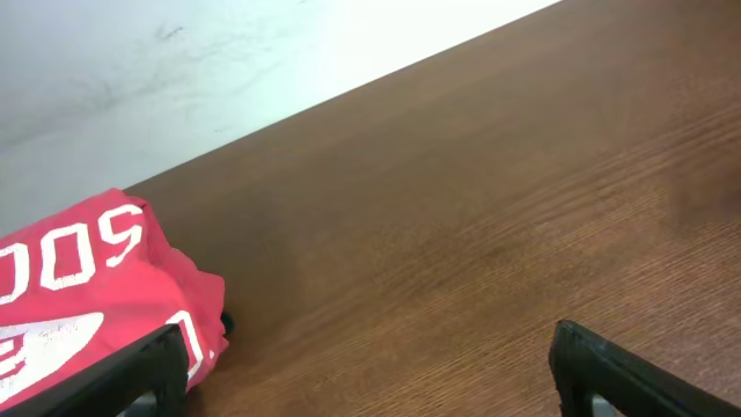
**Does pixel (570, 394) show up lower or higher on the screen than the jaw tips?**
lower

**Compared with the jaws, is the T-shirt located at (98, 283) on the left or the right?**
left

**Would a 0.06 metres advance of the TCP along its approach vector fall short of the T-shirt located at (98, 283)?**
yes

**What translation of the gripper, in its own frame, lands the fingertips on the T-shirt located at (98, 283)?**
left 0.175 metres, down 0.076 metres and forward 0.123 metres

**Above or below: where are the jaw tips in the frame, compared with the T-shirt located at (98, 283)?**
below

